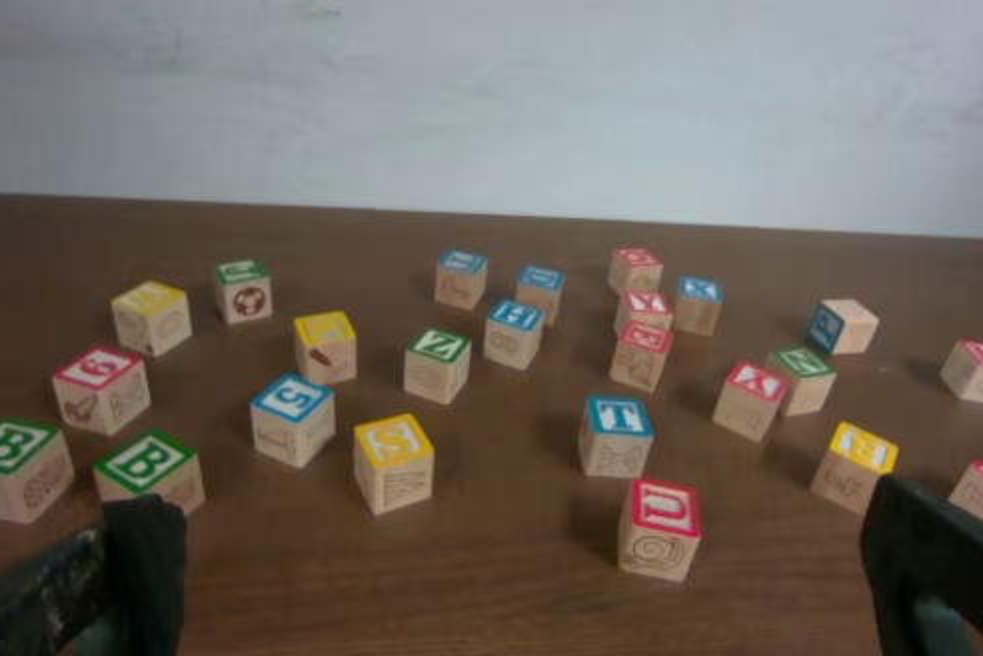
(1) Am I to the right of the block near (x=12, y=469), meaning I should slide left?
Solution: yes
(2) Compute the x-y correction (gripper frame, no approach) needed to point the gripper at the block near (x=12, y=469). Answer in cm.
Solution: 20.5 centimeters left, 11.1 centimeters down
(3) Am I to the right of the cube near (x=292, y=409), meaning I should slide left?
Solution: yes
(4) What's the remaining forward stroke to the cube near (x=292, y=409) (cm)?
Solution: 19.3 centimeters
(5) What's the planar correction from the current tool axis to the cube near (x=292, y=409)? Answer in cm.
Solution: 10.4 centimeters left, 11.9 centimeters down
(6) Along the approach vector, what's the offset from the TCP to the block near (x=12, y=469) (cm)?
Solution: 13.8 centimeters
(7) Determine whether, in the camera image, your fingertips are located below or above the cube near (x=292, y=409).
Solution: below
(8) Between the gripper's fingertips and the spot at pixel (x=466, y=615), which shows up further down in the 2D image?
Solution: the spot at pixel (x=466, y=615)
